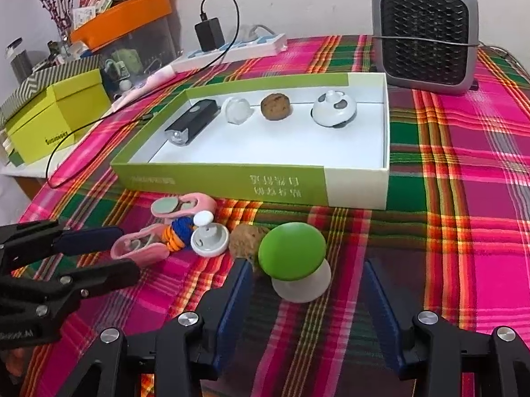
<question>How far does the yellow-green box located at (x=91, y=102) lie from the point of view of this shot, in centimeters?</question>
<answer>41.8 centimeters.</answer>
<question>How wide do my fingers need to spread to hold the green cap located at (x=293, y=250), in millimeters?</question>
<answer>33 millimeters.</answer>
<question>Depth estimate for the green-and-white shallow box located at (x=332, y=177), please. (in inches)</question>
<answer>6.4 inches.</answer>
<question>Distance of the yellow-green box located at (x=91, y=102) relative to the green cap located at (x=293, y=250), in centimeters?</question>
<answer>56.5 centimeters.</answer>
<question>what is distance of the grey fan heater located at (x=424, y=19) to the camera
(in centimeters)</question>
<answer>21.8 centimeters.</answer>
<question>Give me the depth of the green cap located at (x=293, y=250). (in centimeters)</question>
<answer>13.2 centimeters.</answer>
